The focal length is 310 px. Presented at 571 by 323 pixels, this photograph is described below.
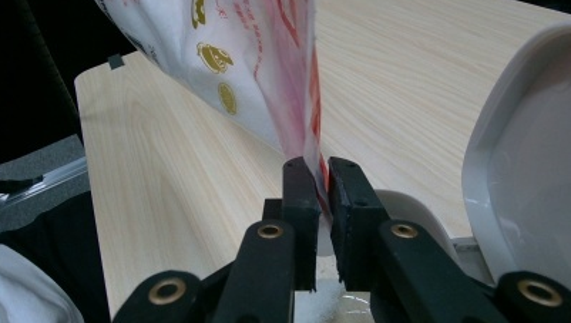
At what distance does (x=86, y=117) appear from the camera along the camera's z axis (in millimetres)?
399

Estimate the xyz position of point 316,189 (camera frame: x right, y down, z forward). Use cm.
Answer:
(1.0, 0.9, 9.5)

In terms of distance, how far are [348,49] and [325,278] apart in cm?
31.1

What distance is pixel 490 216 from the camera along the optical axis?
10.6 centimetres

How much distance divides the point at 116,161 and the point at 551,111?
0.35m

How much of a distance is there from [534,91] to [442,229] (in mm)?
55

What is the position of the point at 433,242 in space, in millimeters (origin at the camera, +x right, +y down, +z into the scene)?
(32, 18, 66)

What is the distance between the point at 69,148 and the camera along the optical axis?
1.34m

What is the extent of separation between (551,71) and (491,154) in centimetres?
3.2

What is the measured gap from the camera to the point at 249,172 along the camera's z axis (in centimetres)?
29.1

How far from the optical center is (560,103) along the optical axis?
0.08m

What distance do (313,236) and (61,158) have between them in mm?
1548

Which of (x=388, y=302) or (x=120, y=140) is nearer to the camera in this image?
(x=388, y=302)

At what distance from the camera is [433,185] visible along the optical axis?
250 millimetres

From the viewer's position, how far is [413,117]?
0.31 m

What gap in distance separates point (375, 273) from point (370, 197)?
0.02 m

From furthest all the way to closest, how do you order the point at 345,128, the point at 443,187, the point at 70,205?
the point at 70,205, the point at 345,128, the point at 443,187

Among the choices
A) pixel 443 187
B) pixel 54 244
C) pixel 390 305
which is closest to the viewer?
pixel 390 305

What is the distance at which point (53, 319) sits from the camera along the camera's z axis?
0.28 meters

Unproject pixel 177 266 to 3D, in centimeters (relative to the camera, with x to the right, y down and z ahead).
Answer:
(-8.3, 8.1, 23.7)

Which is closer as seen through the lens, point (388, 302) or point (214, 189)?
point (388, 302)

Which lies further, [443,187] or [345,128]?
[345,128]

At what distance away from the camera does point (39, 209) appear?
114.4 centimetres
